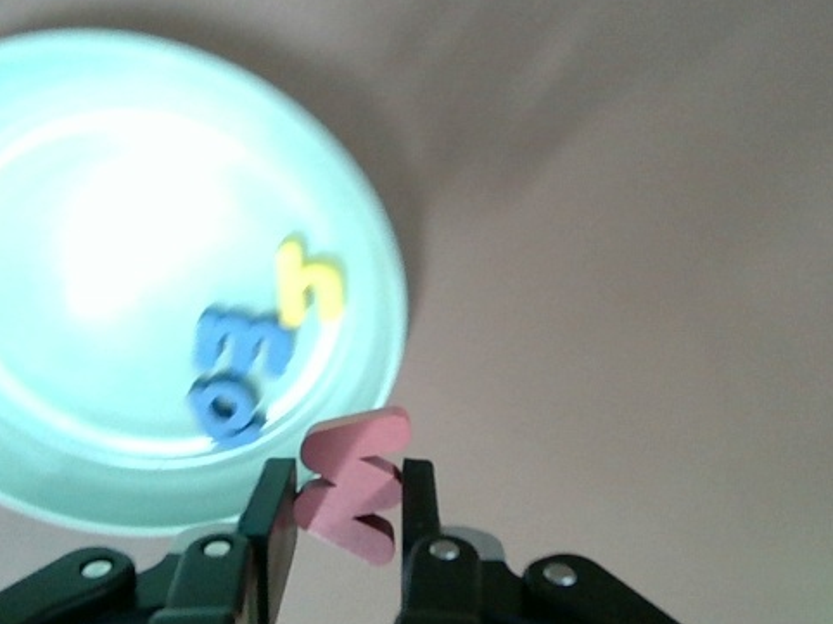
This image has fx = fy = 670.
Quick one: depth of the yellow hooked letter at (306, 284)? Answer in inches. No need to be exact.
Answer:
10 inches
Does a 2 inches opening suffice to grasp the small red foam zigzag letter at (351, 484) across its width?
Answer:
Yes
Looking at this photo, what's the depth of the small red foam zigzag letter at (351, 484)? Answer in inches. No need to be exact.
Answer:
6 inches
